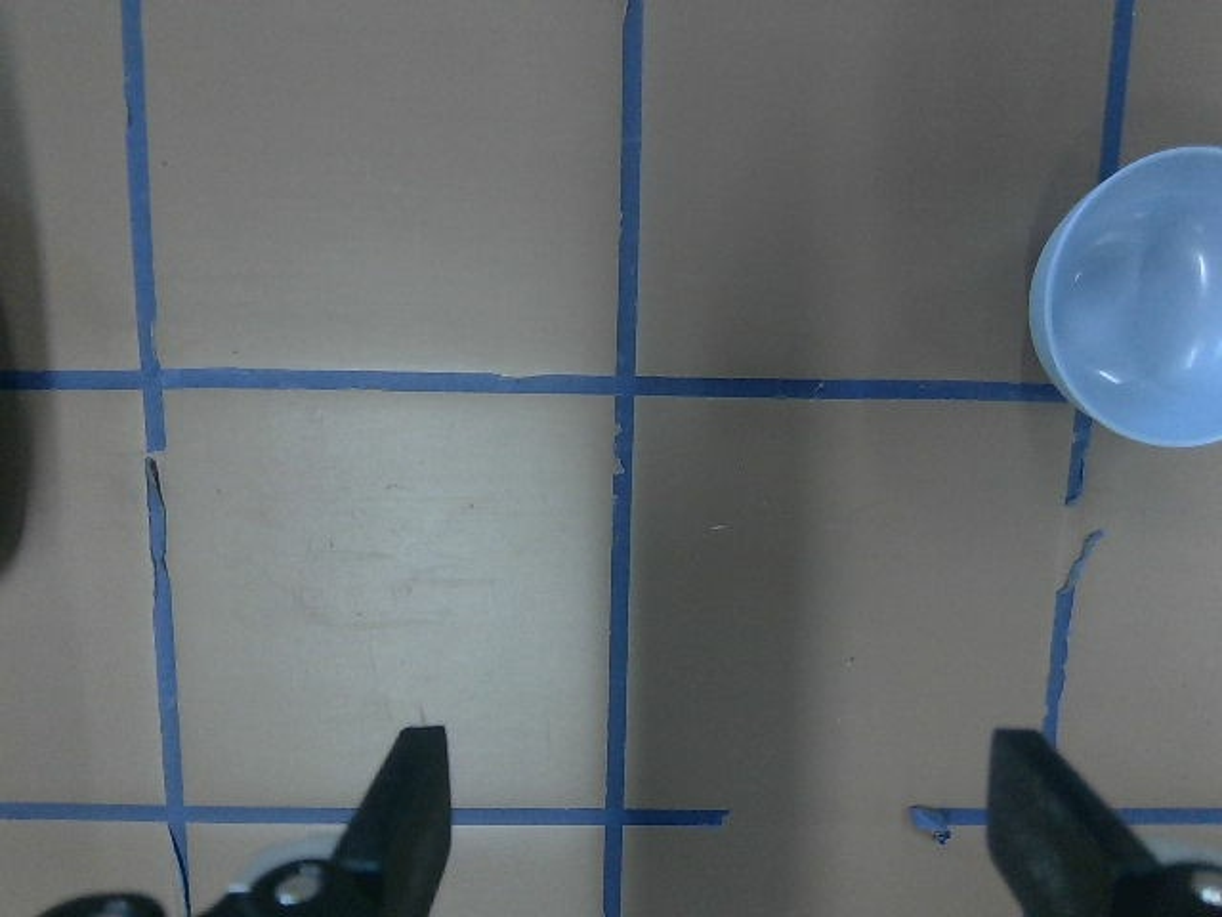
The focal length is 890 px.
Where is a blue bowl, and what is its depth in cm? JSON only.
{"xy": [1127, 285], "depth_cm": 45.0}
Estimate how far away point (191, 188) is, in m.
0.439
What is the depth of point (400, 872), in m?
0.120
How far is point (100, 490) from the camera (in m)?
0.462
